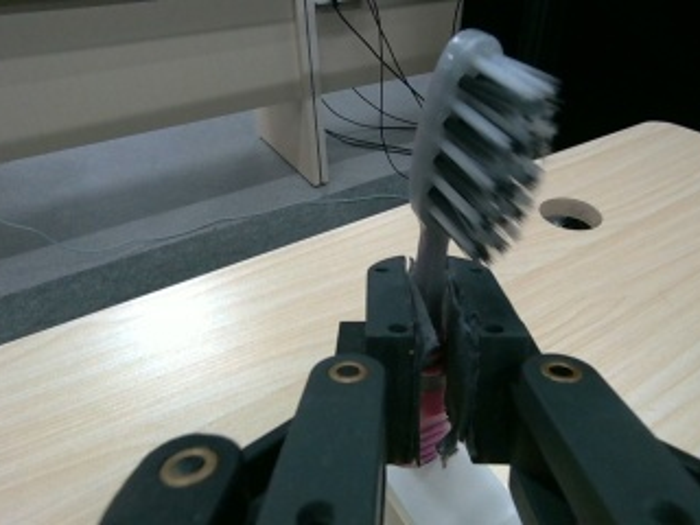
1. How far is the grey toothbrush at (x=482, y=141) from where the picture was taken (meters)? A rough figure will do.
The grey toothbrush at (x=482, y=141) sits about 0.08 m away.
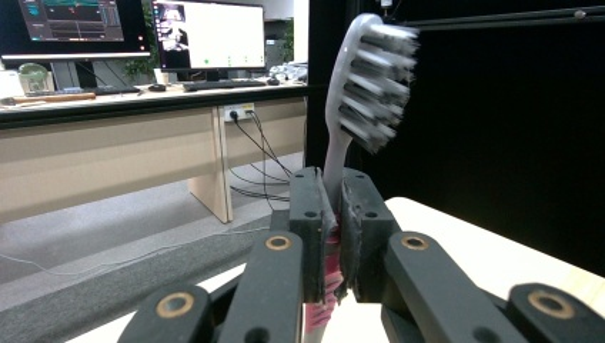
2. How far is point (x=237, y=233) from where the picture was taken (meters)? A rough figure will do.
Point (x=237, y=233) sits about 1.70 m away.
